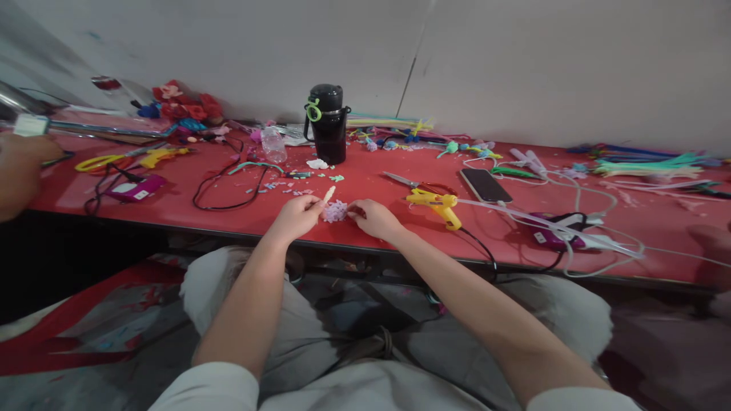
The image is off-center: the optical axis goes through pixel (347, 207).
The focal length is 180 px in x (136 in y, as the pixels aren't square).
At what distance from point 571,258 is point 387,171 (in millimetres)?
428

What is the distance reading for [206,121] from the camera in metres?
0.679

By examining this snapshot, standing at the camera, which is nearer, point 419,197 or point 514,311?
point 514,311

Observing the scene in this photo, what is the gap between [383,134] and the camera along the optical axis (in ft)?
2.099

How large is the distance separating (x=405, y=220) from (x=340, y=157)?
0.300 meters

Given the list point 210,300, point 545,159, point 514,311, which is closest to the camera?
point 514,311

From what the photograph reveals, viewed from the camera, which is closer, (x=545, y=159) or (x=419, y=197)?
(x=419, y=197)

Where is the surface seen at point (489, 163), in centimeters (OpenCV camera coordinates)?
(44.7, -18.5, 58.3)

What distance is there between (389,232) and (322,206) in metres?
0.131

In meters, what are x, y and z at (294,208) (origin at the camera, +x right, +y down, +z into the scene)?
(-0.085, 0.001, 0.293)

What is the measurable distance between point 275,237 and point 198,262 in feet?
0.565

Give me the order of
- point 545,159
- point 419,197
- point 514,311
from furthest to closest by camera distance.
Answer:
point 545,159
point 419,197
point 514,311

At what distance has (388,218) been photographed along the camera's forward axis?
324 millimetres

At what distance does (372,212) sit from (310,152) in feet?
1.314

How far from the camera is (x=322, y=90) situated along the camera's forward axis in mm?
397

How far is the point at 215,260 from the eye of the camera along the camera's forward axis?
12.30 inches

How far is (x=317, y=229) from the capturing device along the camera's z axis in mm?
396

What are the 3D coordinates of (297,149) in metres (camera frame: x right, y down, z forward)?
(-0.166, -0.253, 0.602)

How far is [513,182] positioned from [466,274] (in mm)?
453

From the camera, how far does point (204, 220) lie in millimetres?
396

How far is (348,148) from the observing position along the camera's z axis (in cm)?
62.2

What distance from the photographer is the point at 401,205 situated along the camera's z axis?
44.2 cm
